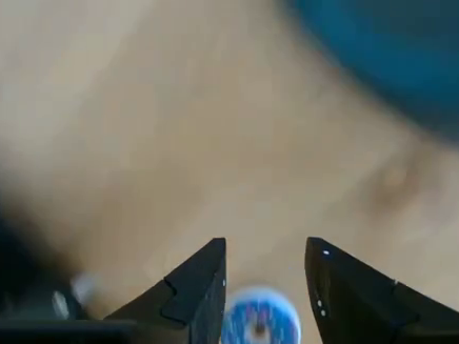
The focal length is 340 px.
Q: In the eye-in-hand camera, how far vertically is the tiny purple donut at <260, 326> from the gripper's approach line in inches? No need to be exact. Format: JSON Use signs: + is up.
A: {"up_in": -4}
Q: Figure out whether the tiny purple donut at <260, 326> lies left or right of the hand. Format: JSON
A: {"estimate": "right"}
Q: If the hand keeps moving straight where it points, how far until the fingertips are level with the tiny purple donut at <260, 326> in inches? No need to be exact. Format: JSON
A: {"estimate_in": 3}
